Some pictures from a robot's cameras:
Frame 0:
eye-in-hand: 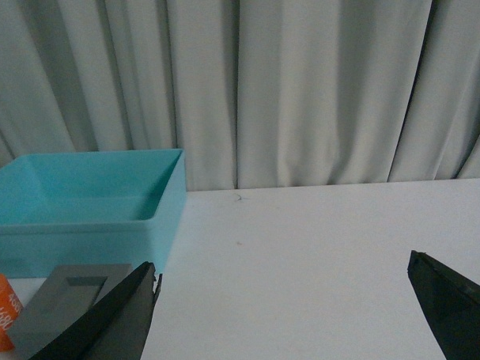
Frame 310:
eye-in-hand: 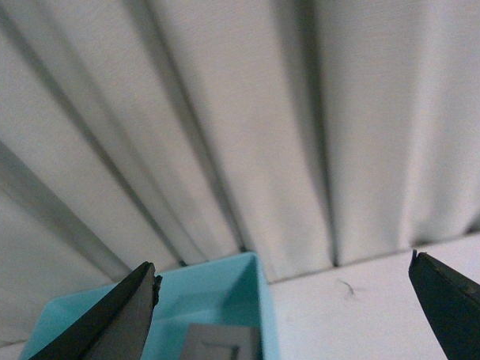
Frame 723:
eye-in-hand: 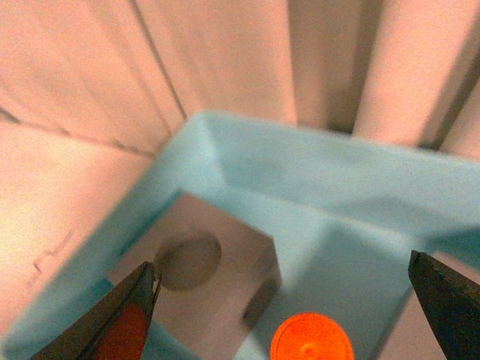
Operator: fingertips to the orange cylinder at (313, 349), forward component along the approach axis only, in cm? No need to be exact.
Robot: 3
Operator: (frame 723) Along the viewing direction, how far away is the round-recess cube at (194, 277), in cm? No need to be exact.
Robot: 21
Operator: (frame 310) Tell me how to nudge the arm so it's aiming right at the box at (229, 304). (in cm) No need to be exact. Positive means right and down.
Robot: -3, +28
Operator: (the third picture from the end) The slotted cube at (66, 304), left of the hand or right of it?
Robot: left
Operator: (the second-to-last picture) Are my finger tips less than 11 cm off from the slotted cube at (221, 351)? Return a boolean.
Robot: false
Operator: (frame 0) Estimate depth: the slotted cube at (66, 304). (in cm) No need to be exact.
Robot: 33
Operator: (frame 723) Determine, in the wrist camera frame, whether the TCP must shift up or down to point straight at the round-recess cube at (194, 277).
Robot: down
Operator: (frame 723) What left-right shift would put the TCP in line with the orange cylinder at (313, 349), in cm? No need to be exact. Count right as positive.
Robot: +3
